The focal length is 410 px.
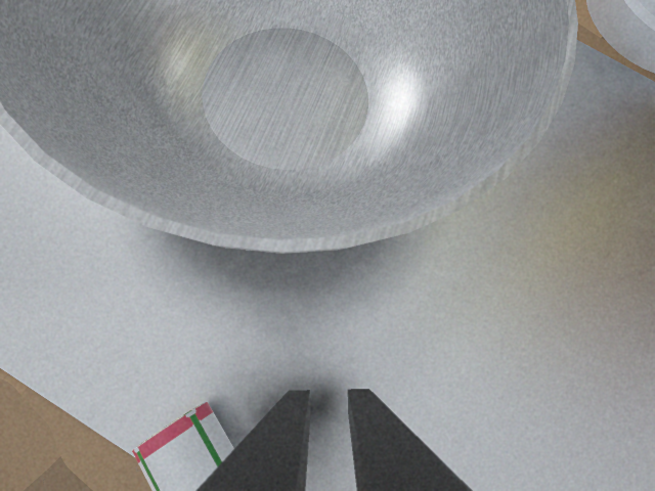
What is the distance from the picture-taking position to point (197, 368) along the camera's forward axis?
15.3 centimetres

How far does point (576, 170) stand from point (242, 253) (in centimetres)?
16.2

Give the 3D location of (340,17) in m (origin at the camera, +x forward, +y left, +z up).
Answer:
(0.197, -0.006, 0.110)

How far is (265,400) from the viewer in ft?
0.499

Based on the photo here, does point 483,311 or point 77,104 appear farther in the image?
point 483,311

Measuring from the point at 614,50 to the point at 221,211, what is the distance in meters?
0.228

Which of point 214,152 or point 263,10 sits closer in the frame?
point 214,152

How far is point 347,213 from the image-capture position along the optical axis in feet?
0.492

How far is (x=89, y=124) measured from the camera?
0.451 ft

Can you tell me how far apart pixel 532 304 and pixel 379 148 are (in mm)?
94

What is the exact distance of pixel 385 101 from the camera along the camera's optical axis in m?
0.188

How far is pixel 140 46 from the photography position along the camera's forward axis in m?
0.170

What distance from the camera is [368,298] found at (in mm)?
167

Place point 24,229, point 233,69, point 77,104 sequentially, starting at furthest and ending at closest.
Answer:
point 233,69, point 24,229, point 77,104

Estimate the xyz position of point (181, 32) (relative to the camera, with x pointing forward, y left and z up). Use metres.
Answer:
(0.182, 0.065, 0.096)

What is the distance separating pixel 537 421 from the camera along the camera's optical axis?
0.160 m

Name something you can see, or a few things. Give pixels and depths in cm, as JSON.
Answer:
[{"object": "bowl", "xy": [284, 108], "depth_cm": 18.4}]

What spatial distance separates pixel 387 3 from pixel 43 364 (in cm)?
20.8
